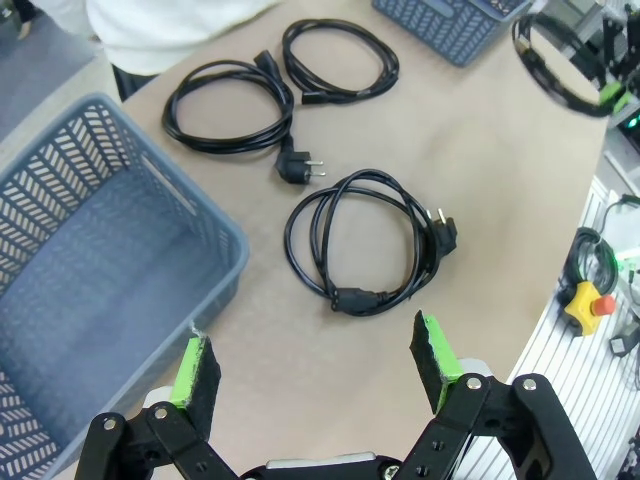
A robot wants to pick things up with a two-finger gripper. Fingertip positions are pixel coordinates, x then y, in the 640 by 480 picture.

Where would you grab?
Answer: [[373, 70], [403, 80]]

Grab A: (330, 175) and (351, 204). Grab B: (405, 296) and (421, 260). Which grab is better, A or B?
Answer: A

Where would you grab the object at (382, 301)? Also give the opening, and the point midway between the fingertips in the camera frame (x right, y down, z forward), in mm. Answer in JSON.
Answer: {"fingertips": [[399, 262], [427, 293]], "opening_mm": 47, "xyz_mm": [102, 36, 394]}

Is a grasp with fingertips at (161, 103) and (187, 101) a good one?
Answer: Yes

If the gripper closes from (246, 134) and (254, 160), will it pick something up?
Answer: Yes

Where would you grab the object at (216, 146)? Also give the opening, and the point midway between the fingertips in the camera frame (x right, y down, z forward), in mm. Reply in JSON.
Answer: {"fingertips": [[236, 128], [248, 171]], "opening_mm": 60, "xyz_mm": [-92, -111, 403]}

